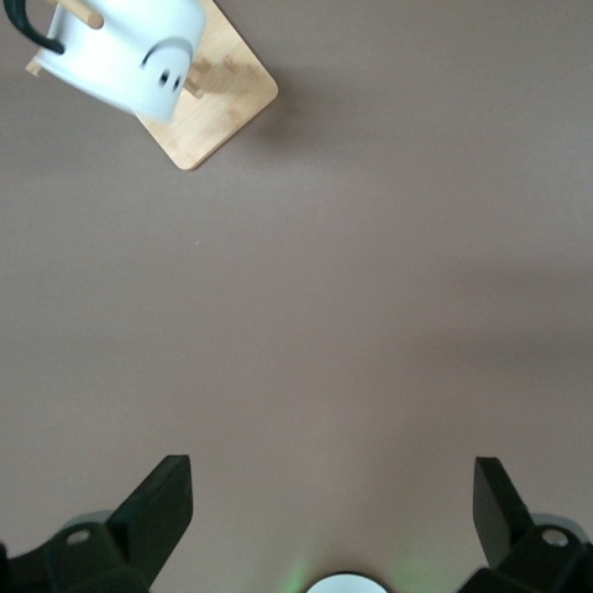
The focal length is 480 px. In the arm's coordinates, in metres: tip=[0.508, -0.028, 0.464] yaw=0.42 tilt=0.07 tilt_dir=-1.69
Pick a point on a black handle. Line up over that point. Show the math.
Black handle: pixel (47, 42)
Going straight down, the gripper lands at: (369, 294)
Error right in the picture ≈ -0.181 m
Error up in the picture ≈ 0.200 m
Picture right, in the arm's axes = (cos(yaw), sin(yaw)) = (cos(0.42), sin(0.42)) = (0.913, 0.408)
Picture up, in the arm's axes = (-sin(yaw), cos(yaw)) = (-0.408, 0.913)
Move = error right × picture right + error up × picture up = -0.181 × (0.913, 0.408) + 0.200 × (-0.408, 0.913) = (-0.247, 0.109) m
Goal = tip + move = (0.508, -0.028) + (-0.247, 0.109) = (0.261, 0.081) m
Distance to move = √((-0.247)² + 0.109²) = 0.270 m
Lined up before the move (within 0.02 m)? 0.270 ≥ 0.02, so no
